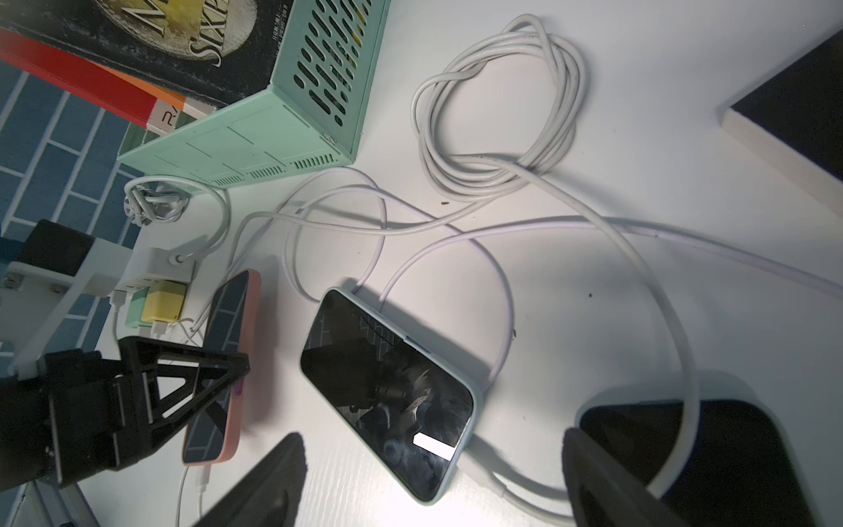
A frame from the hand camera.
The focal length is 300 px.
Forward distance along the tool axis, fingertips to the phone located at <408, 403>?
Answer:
Roughly 68 mm.
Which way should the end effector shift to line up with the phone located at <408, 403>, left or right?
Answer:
Should be left.
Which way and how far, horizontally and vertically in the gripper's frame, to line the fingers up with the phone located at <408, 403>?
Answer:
Go 12 mm left and 63 mm down.
